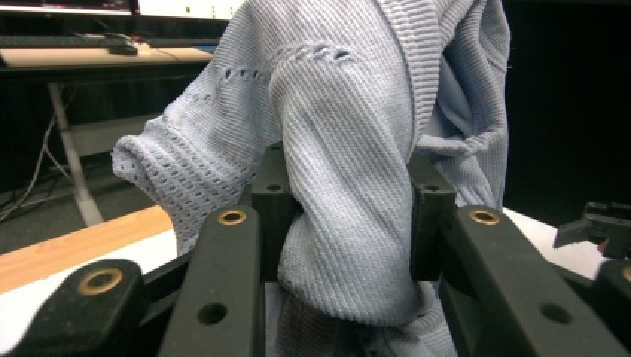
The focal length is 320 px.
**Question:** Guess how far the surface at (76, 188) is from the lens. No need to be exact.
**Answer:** 1.59 m

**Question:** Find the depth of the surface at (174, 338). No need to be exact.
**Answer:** 0.05 m

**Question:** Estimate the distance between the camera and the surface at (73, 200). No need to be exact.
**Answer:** 1.67 m

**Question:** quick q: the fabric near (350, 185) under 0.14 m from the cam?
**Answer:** yes

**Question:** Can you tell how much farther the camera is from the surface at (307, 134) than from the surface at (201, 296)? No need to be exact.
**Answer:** 0.03 m

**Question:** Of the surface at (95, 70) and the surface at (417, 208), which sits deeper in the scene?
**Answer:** the surface at (95, 70)

